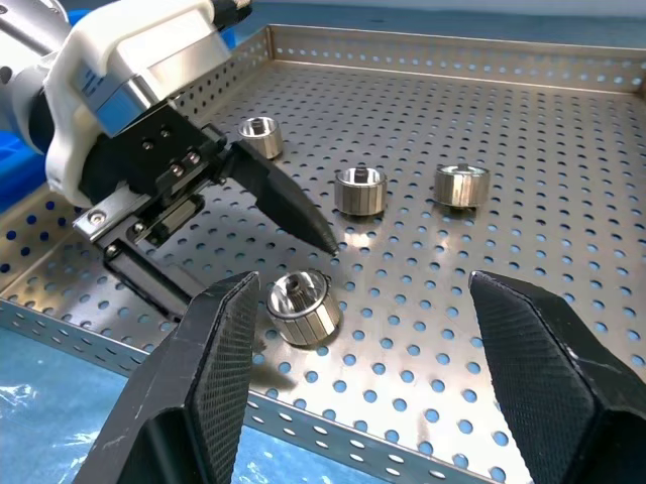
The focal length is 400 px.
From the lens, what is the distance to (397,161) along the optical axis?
0.326 m

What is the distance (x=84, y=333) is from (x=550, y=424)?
205 mm

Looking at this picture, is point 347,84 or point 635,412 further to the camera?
point 347,84

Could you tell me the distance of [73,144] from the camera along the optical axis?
0.158m

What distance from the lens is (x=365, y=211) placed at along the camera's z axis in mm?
268

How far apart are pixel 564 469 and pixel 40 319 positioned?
0.777 ft

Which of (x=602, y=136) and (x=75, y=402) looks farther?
(x=602, y=136)

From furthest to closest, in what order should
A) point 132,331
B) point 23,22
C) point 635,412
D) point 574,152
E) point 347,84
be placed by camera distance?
point 347,84, point 574,152, point 132,331, point 23,22, point 635,412

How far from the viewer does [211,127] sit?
198 mm

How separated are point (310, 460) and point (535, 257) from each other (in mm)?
180

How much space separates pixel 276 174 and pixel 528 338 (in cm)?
15.7

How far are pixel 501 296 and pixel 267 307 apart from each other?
0.443 feet

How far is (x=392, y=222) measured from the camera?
0.276 m

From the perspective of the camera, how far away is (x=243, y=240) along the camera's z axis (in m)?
0.269

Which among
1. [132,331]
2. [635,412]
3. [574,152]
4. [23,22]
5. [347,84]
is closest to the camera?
[635,412]

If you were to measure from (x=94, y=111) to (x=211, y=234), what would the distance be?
0.148 metres

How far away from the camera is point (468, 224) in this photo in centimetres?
27.2

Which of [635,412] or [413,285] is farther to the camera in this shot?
[413,285]

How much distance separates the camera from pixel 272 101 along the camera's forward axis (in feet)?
1.358

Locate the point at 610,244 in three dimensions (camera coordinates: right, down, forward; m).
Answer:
(0.186, 0.001, 0.250)

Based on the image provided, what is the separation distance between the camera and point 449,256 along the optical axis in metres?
0.251

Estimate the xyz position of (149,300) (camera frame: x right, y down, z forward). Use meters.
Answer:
(-0.070, 0.025, 0.166)

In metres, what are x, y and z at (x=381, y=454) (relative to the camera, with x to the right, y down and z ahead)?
(0.026, 0.086, 0.159)
